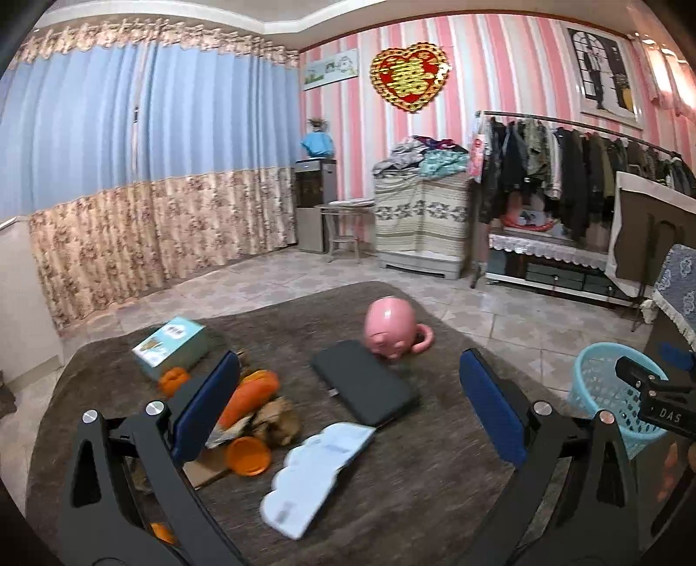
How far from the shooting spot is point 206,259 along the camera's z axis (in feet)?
7.74

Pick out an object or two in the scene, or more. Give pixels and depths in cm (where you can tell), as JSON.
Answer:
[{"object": "orange cap", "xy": [248, 455], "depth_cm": 20.7}, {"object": "teal box", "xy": [174, 346], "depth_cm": 32.4}, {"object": "black flat case", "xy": [361, 388], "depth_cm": 30.9}, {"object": "basket", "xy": [609, 392]}, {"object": "pale blue cloud-shaped packet", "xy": [318, 470], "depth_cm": 19.1}]

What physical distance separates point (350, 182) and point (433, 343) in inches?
106.08

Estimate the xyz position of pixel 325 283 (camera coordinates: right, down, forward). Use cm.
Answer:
(-17.1, 4.7, 209.0)

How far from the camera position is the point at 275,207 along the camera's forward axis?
2.86 m

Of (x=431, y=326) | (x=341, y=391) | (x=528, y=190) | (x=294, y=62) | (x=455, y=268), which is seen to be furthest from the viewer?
(x=294, y=62)

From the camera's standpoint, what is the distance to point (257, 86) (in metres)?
2.26

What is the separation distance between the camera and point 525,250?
170.2cm

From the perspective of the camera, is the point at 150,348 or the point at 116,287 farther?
the point at 116,287

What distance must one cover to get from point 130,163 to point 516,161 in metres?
2.94

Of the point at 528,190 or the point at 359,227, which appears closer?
the point at 528,190

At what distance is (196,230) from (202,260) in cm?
29.1

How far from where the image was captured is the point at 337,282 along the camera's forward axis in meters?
2.11

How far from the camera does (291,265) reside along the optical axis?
8.399ft

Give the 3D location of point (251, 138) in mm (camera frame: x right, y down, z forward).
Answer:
(-1000, -1442, 2415)

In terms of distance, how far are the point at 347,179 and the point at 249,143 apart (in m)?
1.14

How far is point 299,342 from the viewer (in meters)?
0.42

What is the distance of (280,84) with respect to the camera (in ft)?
8.23
